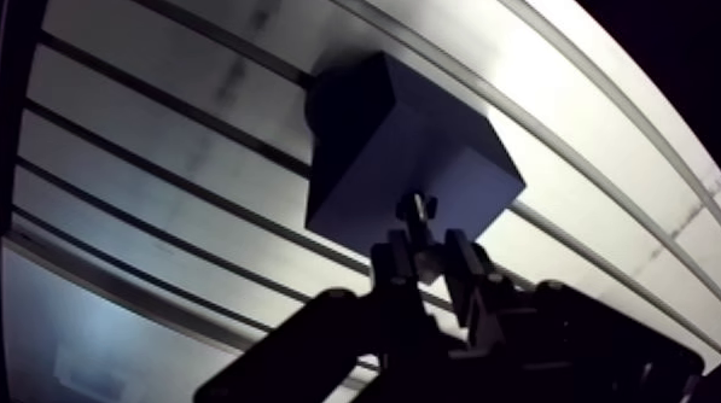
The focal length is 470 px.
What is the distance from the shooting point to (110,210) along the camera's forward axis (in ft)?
0.966

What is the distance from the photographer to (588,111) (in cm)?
25.7

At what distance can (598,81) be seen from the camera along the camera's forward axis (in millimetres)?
253

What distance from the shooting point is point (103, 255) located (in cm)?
32.0

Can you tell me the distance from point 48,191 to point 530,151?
33.1 centimetres

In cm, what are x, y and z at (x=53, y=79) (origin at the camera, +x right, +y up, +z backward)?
(-18.7, 7.6, -23.2)

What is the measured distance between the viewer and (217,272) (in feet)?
1.071

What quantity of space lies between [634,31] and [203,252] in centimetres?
32.2

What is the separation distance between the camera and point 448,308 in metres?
0.360

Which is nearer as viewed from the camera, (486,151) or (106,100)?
(486,151)

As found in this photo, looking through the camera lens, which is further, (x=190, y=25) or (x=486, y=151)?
(x=190, y=25)

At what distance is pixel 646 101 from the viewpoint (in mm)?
252

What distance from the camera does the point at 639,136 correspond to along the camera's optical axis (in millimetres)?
267

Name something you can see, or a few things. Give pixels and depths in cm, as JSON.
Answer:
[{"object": "block", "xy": [366, 152], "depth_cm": 18.9}]

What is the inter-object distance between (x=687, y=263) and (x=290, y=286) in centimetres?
36.1

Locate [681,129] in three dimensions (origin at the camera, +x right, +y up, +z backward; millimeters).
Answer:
(224, 50, -263)
